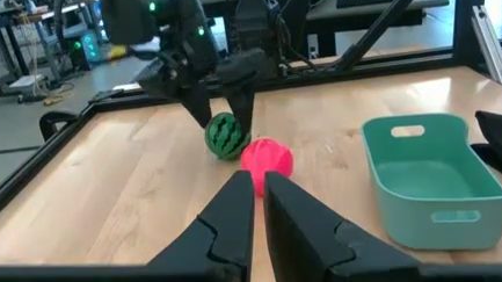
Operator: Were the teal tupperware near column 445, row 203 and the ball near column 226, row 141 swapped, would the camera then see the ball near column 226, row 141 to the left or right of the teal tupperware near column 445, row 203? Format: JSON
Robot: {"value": "right"}
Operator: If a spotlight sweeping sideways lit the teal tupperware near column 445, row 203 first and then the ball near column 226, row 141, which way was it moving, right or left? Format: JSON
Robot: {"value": "left"}
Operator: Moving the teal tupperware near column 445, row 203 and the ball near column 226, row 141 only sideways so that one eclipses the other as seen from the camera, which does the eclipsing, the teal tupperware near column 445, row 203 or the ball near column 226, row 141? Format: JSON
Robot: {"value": "the teal tupperware"}
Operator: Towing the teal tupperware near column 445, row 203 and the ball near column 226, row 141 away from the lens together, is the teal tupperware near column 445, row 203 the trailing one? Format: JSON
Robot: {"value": "yes"}
